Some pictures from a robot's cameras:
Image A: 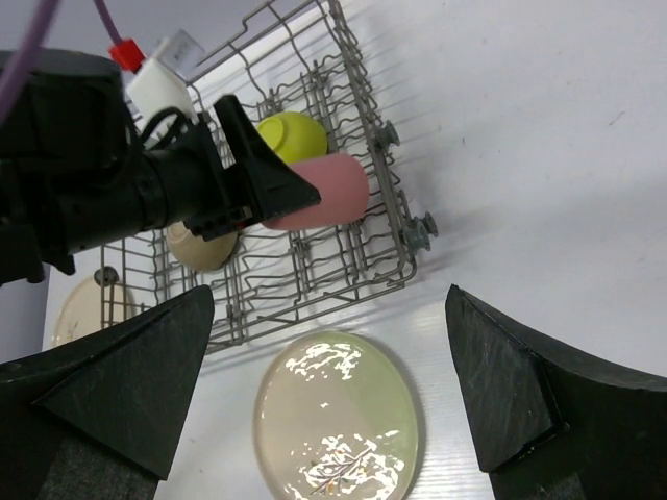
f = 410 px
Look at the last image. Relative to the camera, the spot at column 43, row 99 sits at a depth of 20.6 cm.
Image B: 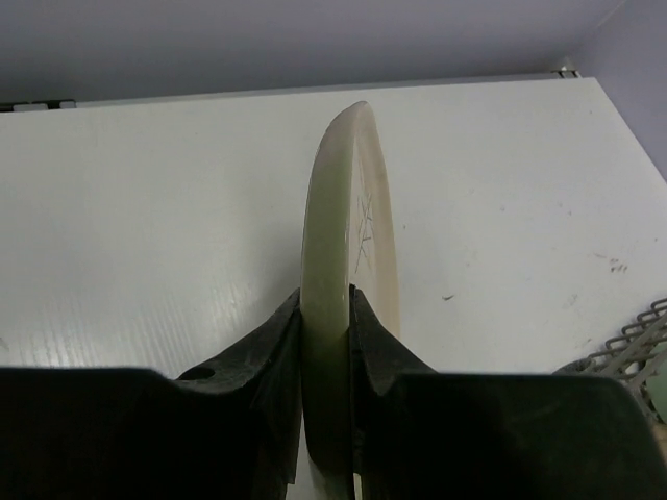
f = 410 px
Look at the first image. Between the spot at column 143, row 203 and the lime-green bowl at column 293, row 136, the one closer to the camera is the spot at column 143, row 203.
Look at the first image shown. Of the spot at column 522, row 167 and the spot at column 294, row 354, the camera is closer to the spot at column 522, row 167.
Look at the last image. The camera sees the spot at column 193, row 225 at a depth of 28.8 cm.
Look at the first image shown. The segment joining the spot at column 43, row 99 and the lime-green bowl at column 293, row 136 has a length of 33.3 cm.
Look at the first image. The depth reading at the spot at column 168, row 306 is 12.0 cm.
